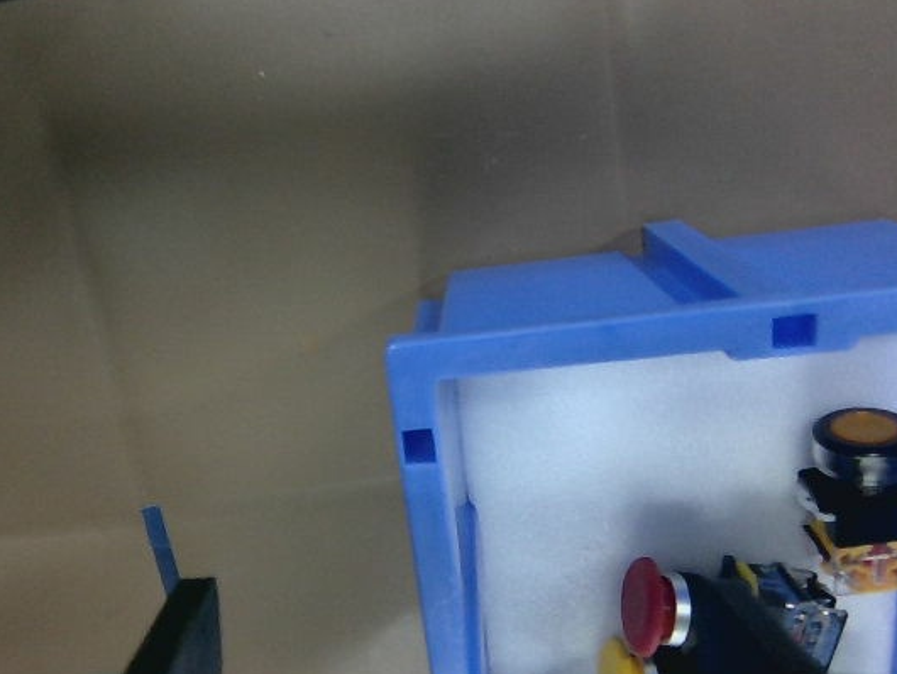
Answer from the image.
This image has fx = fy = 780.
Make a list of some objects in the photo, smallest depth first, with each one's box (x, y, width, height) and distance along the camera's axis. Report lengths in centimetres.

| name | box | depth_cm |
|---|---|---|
| red push button | [621, 557, 70, 102] | 30.1 |
| blue tape strip | [140, 506, 39, 88] | 37.8 |

